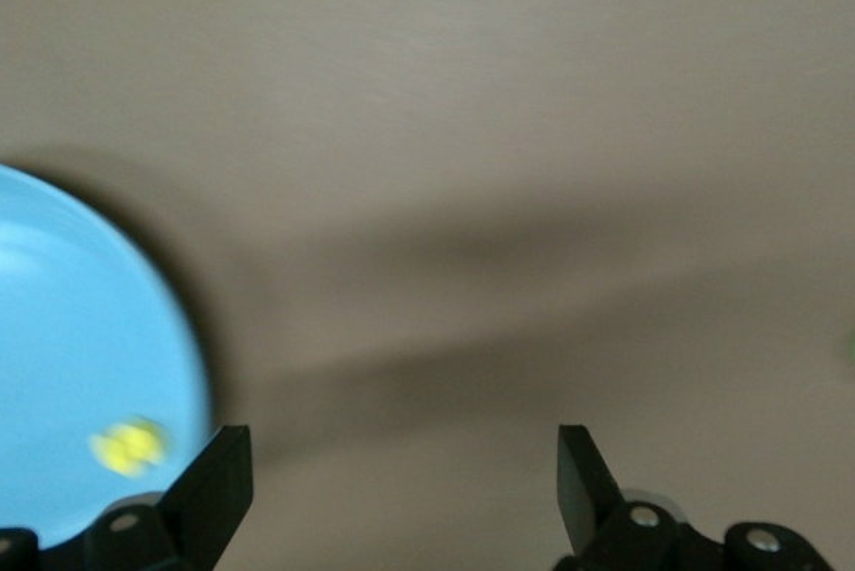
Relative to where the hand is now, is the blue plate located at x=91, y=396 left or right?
left

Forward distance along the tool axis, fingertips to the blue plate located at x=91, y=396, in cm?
8.1 cm

